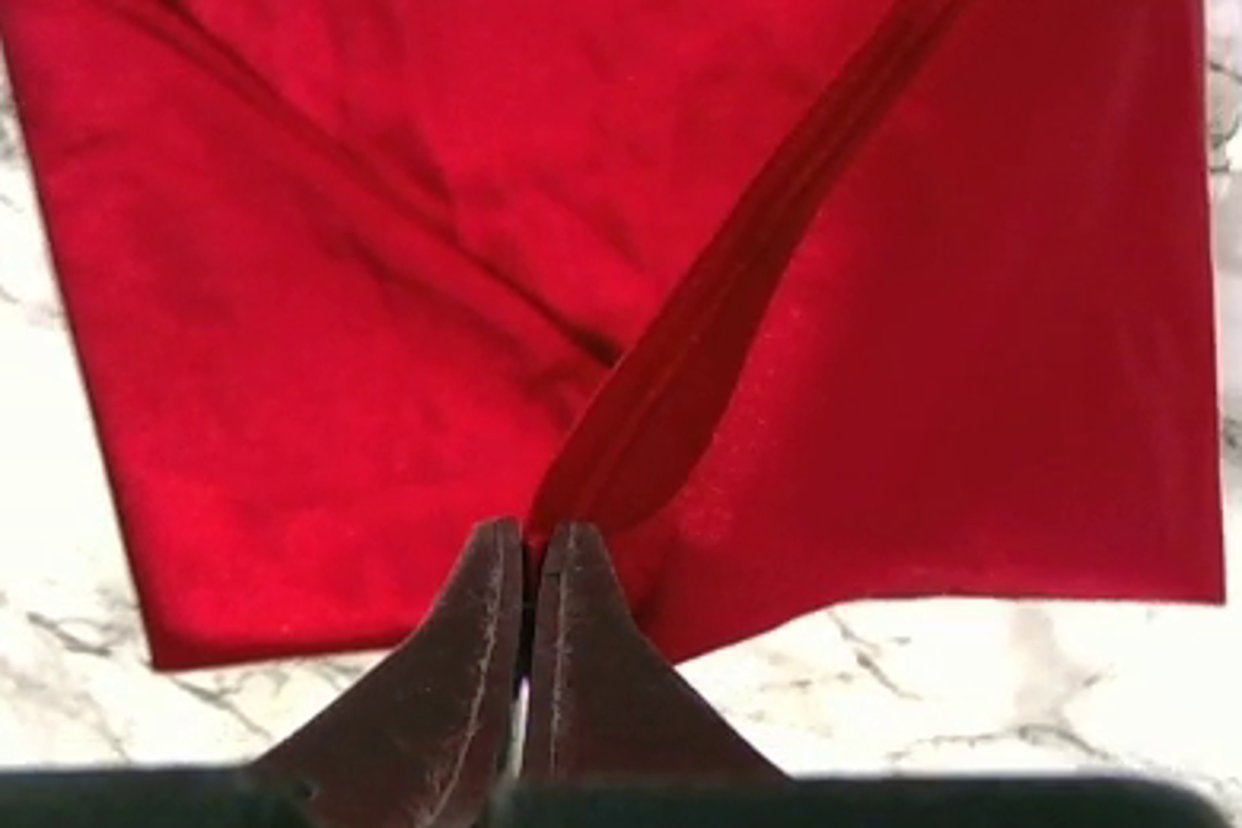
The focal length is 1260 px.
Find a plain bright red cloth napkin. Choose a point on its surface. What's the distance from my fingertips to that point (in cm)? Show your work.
Where the fingertips would meet: pixel (543, 554), depth ≈ 14.9 cm
Plain bright red cloth napkin: pixel (603, 65), depth ≈ 28.0 cm
Ahead = object depth - fingertip depth = 28.0 - 14.9 = 13.1 cm
Right of the fingertips ≈ 0.8 cm
Down from the fingertips ≈ -9.2 cm
Straight-line distance = √(ahead² + right² + down²) = √(13.1² + 0.8² + (-9.2)²) = 16.0 cm
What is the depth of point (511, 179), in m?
0.292
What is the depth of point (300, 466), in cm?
31.9
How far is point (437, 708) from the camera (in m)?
0.090
